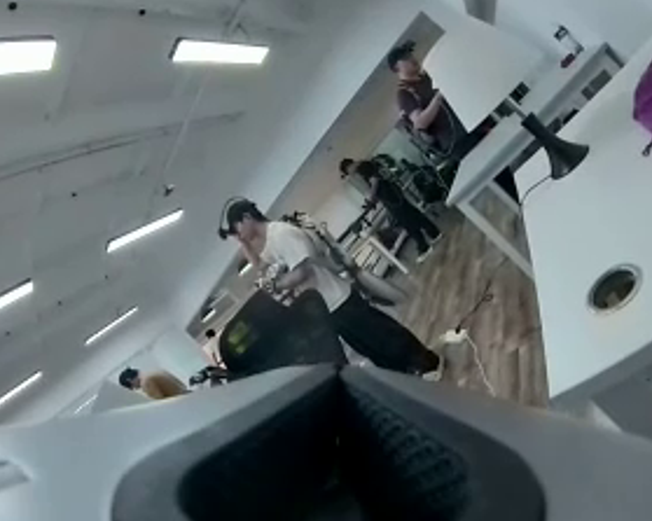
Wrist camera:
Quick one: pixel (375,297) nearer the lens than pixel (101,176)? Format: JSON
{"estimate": true}

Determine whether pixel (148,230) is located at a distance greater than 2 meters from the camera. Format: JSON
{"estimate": true}

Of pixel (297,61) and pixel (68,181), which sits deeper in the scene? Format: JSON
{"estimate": "pixel (297,61)"}

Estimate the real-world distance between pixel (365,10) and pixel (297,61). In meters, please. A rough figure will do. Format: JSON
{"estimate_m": 1.1}

